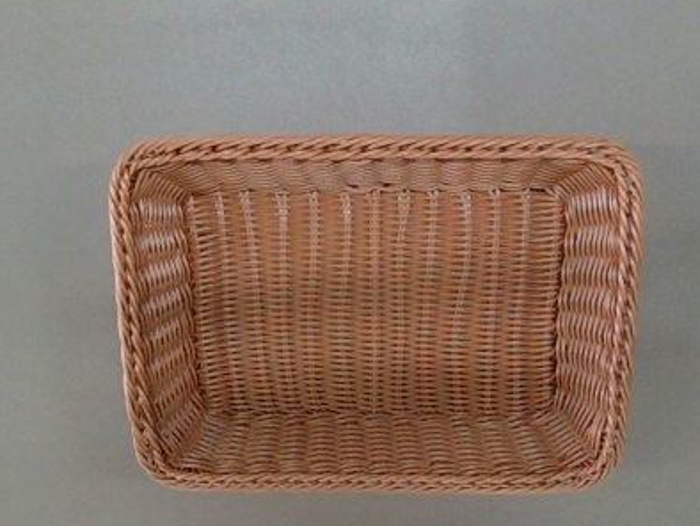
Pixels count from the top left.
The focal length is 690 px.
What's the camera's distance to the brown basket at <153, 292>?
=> It's 471 mm away.
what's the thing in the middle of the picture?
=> it's a rectangular brown woven basket.
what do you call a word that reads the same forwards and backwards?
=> a word like that is called a palindrome.
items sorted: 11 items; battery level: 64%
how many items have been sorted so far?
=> 11 items
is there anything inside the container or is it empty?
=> it's empty
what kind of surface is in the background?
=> a plain grey surface
